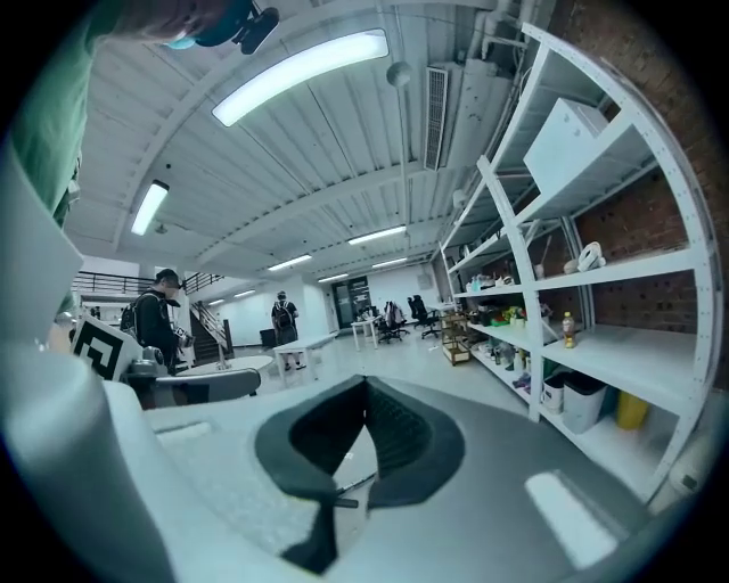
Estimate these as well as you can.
Is the gap between the camera and point [499, 337] smaller than 0.6 meters? Format: JSON
=> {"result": false}
does point [365, 218] exceed 6 meters in distance from the camera
Format: JSON
=> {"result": false}
the depth at point [340, 259] in m? Format: JSON
=> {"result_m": 5.17}
For this image, is point [343, 259] less than 10 meters away from the camera? Format: JSON
=> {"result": true}
What's the straight distance from point [499, 337] over to point [270, 261] in m? Format: JSON
=> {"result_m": 5.18}
Could you figure out which of point [270, 261] and point [434, 193] is farther away? Format: JSON
=> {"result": "point [270, 261]"}
